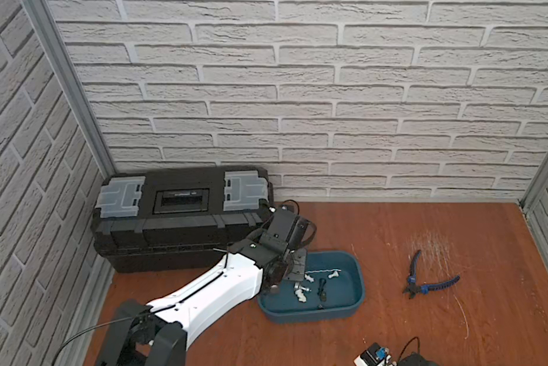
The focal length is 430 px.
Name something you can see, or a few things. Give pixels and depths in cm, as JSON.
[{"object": "blue handled pliers", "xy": [412, 288], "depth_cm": 103.2}]
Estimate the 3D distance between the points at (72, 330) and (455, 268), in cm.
95.5
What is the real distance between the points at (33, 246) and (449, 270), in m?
0.94
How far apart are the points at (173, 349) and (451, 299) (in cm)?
75.0
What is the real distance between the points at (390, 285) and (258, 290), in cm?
48.8
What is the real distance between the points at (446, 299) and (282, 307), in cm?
39.6
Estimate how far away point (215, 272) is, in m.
0.60
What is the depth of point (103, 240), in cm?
95.6
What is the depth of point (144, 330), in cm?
52.4
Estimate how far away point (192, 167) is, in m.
1.19
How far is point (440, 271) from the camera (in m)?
1.08
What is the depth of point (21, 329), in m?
0.83
